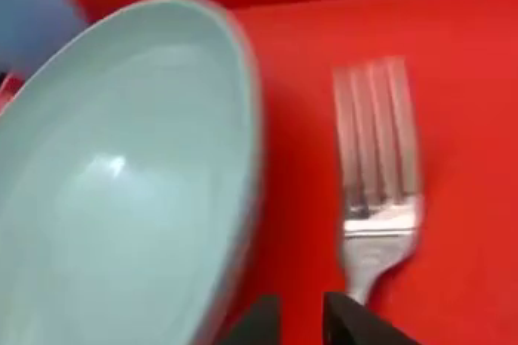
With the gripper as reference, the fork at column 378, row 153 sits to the right.
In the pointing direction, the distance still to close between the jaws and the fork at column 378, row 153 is 0.060 m.
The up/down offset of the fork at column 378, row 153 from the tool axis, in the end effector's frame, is 0.024 m up.
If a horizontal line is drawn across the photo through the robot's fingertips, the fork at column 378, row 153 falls above it.
